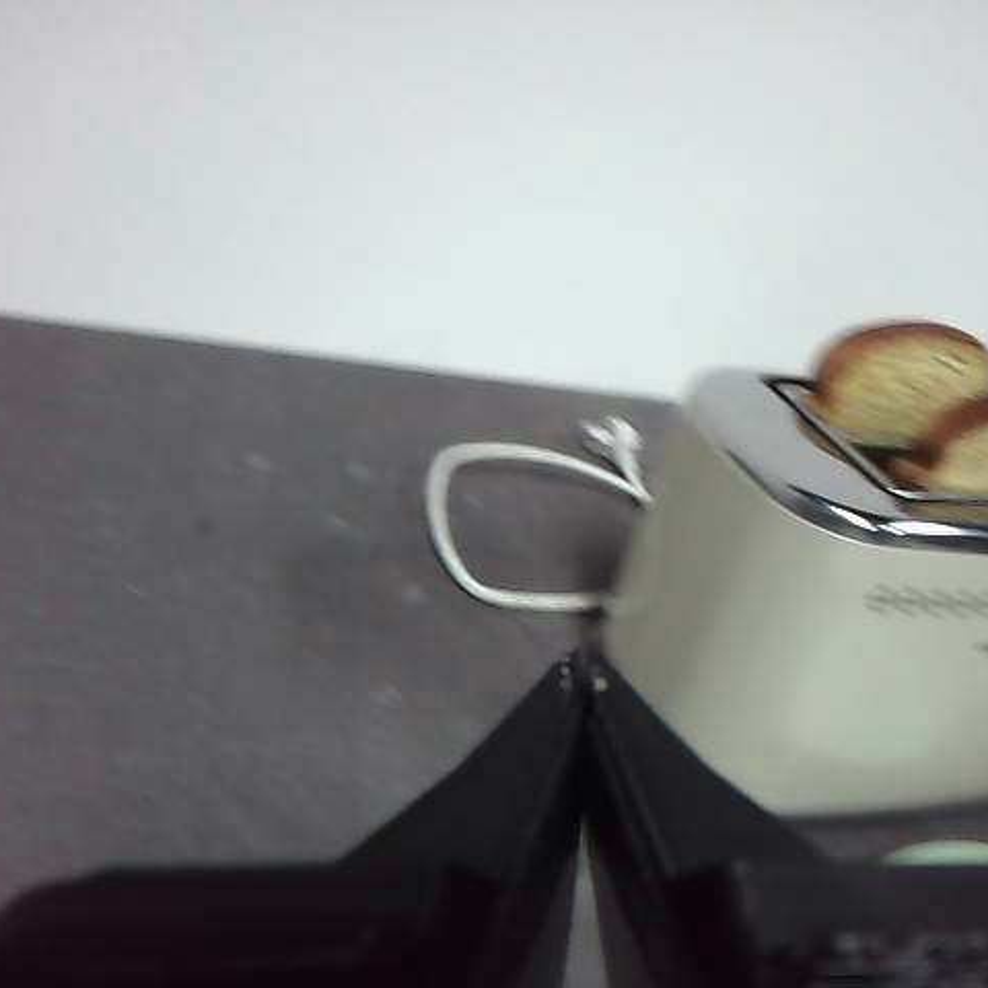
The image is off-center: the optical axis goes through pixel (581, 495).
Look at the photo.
Query: pos of the toaster relative to cam, x right, y forward, z up, in mm
Result: (115, 378, -60)
Query: Estimate the bread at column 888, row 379's position minus the fingertip point, component-wise along the camera axes x right, y forward, z up, in mm.
Result: (145, 310, 82)
